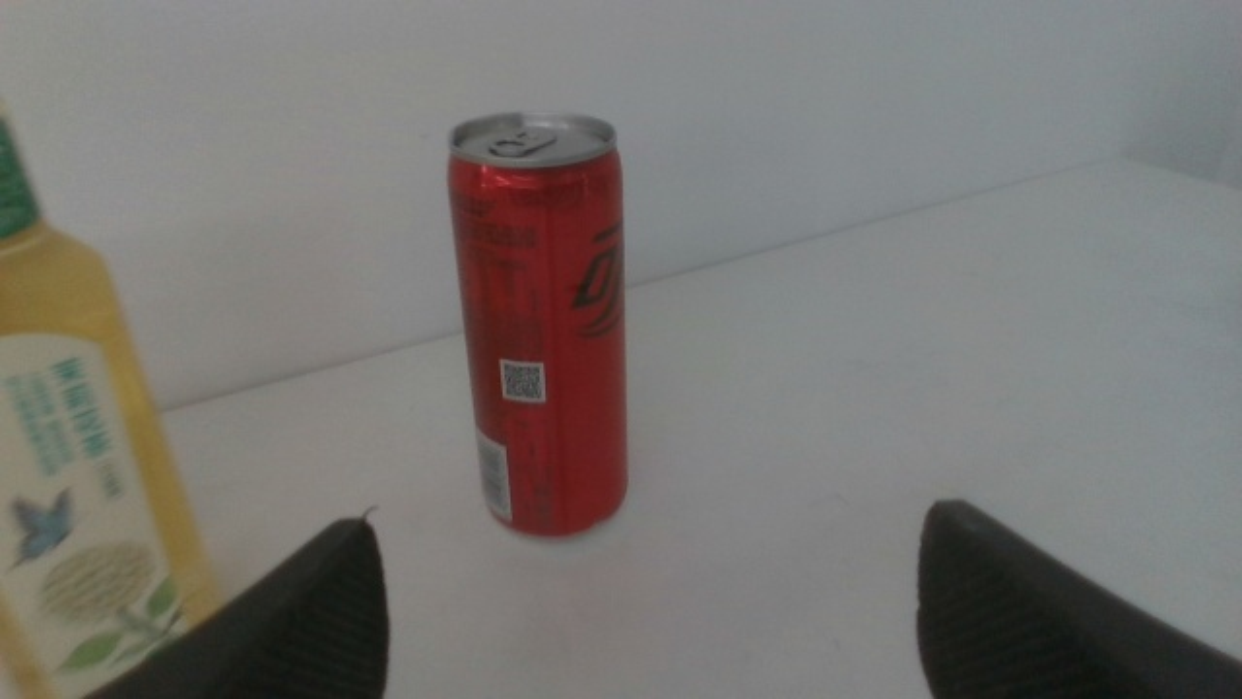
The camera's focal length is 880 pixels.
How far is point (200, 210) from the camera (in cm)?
40.1
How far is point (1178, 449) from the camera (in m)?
0.368
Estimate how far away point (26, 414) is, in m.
0.221
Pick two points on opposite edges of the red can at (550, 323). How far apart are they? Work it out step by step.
True size: about 5.2 cm
Opposite edges: (465, 325), (622, 322)
Size in pixels = sqrt((622 - 465)^2 + (325 - 322)^2) = 157 px
